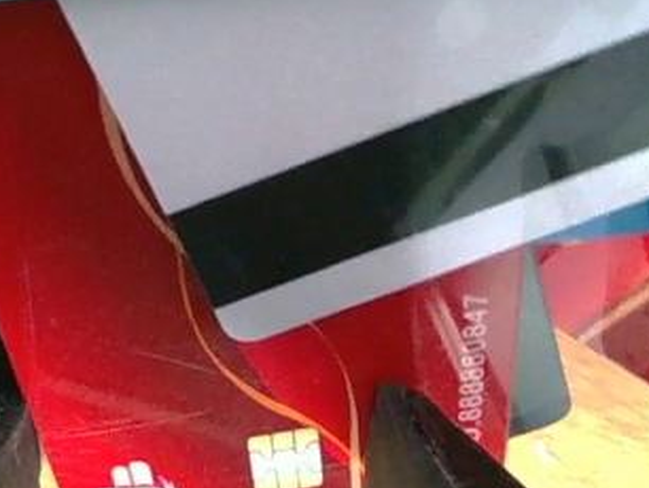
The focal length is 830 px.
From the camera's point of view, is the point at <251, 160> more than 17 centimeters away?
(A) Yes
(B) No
B
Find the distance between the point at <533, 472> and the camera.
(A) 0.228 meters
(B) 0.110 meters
B
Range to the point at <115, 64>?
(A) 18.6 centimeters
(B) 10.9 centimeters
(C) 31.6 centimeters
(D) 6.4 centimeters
D
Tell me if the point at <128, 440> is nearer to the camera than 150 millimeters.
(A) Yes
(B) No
A
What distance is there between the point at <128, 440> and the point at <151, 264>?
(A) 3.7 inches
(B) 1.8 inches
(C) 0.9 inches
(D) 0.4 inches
C
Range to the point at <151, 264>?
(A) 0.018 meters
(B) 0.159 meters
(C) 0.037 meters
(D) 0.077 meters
D
